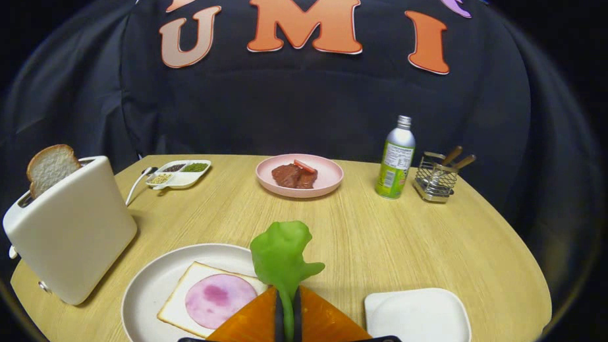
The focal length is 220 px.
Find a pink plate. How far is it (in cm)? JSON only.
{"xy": [311, 192], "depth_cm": 44.1}
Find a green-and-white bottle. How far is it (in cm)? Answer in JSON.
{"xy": [399, 146], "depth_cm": 38.7}
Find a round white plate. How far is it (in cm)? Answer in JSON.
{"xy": [153, 335], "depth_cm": 15.1}
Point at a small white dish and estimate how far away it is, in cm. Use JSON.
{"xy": [419, 314], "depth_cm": 18.9}
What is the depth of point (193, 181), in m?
0.486
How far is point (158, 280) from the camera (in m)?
0.222
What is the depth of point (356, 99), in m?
0.602
